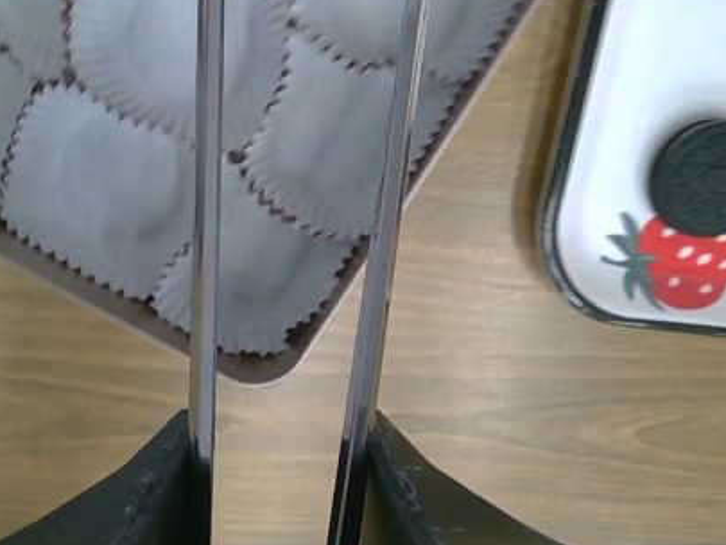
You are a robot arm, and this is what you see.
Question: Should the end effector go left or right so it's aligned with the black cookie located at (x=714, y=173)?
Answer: right

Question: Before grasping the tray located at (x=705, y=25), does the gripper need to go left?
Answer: no

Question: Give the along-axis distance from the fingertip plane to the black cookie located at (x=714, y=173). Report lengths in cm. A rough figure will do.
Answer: 14 cm

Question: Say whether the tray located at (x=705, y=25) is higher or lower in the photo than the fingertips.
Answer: higher

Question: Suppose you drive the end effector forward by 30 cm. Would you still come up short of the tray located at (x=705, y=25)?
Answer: no

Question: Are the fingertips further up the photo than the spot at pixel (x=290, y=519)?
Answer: yes

